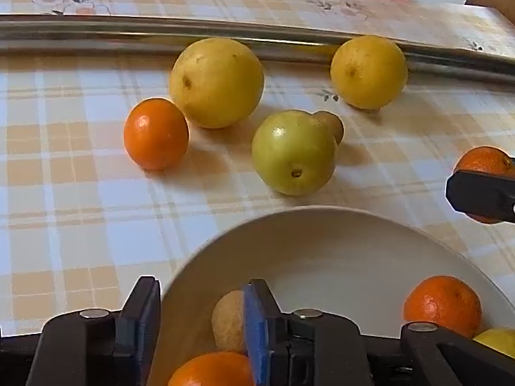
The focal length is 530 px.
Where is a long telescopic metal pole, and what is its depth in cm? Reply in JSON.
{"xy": [81, 36], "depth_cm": 34.7}
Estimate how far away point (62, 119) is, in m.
0.31
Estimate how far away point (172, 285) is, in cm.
20.9
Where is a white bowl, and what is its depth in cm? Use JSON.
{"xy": [319, 234], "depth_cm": 25.7}
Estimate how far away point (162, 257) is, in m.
0.25
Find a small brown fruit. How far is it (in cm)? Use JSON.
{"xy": [228, 320], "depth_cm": 20.4}
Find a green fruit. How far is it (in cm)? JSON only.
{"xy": [294, 152], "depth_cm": 27.6}
